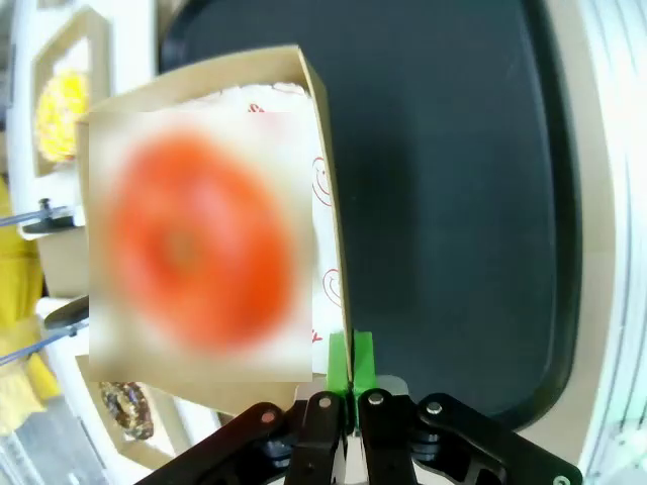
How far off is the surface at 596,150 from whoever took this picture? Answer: 6.3 inches
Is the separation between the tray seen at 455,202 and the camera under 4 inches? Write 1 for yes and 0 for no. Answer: 0
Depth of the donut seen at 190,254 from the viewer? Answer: 5.3 inches
